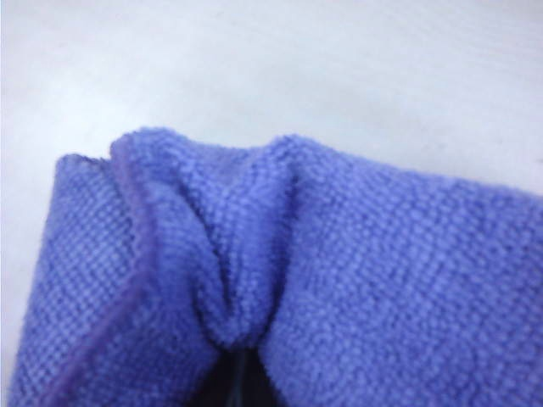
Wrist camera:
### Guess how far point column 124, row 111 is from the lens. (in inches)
Approximately 5.1 inches.

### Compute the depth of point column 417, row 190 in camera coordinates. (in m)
Approximately 0.080 metres.

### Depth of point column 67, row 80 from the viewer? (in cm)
Approximately 13.4 centimetres.

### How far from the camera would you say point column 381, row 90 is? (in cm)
Approximately 13.0 centimetres.

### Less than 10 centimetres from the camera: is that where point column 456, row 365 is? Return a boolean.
True

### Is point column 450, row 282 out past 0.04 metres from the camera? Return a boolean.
True

